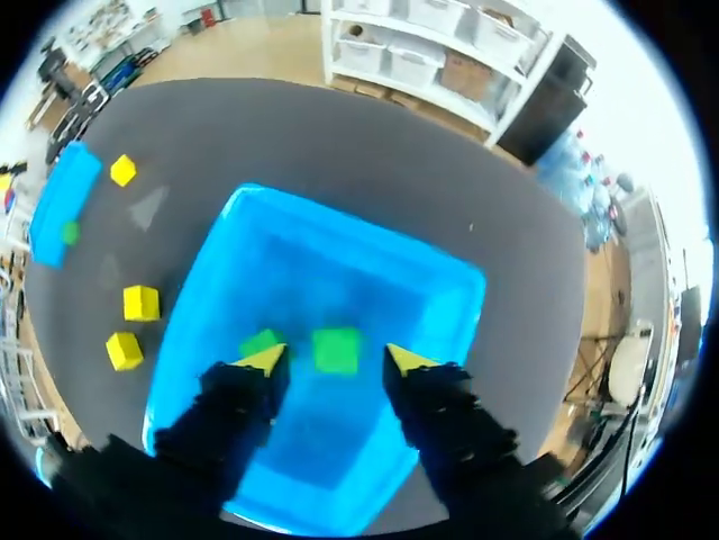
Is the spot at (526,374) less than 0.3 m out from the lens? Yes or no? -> Yes.
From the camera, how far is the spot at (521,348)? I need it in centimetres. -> About 18.2 cm.
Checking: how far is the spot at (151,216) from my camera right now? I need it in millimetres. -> I'd say 213 mm.
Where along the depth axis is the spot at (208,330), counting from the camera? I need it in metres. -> About 0.154 m from the camera.
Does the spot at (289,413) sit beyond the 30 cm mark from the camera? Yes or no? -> No.
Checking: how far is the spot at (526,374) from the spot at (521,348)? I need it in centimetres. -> Around 3.2 cm, point to point.
